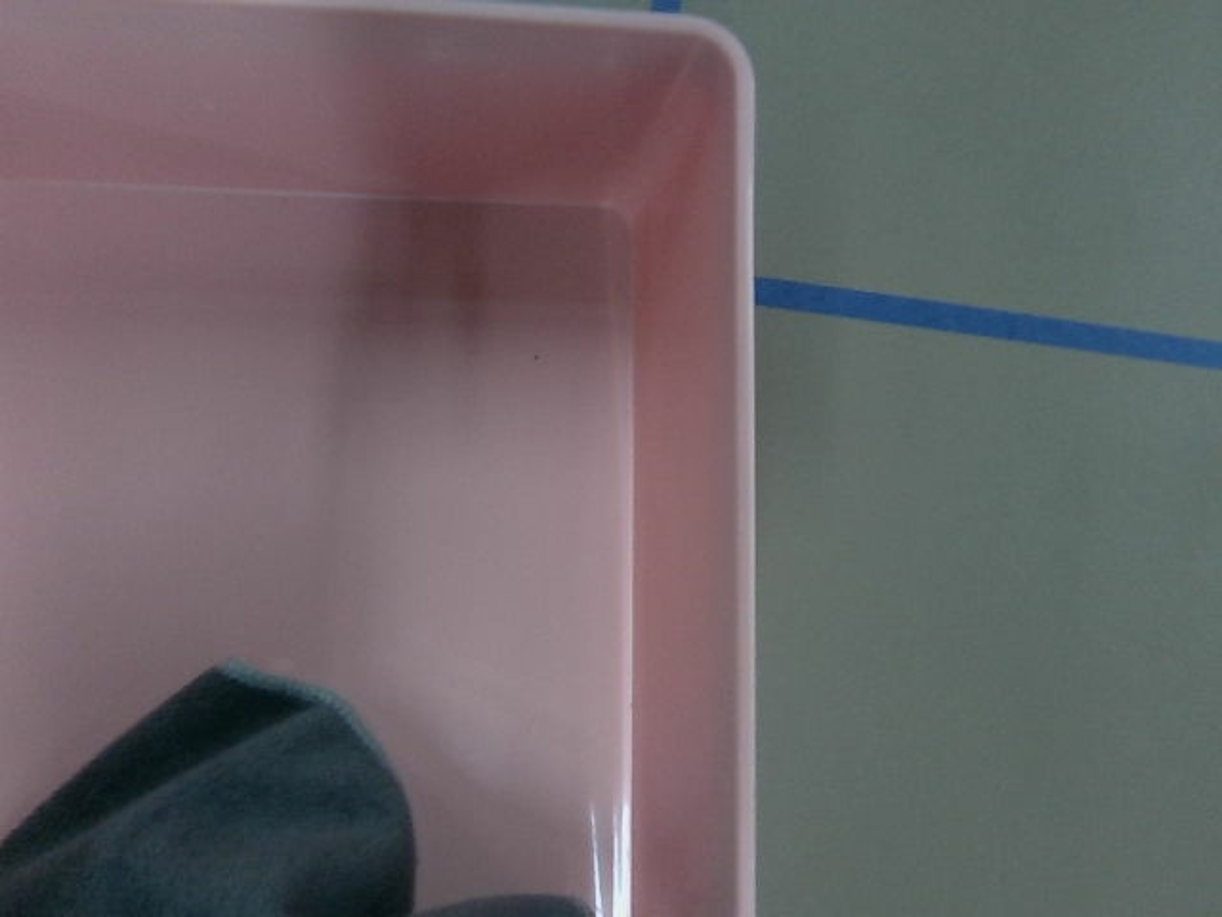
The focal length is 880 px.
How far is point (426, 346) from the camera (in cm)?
28.6
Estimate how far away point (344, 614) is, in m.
0.28
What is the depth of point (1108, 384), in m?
0.32
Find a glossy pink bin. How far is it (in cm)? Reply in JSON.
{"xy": [375, 285], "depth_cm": 28.4}
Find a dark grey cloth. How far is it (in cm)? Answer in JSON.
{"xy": [249, 801], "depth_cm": 25.2}
